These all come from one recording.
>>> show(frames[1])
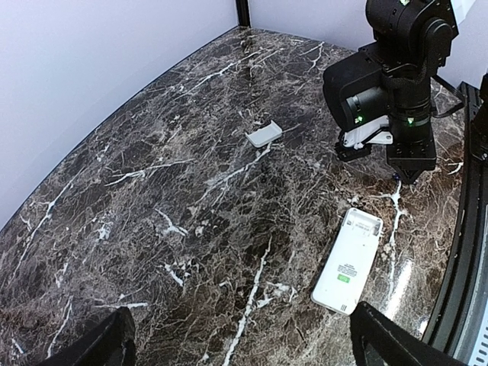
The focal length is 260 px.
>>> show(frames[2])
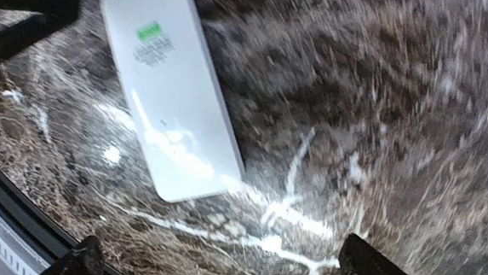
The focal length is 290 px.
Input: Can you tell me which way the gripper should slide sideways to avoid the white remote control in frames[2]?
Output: right
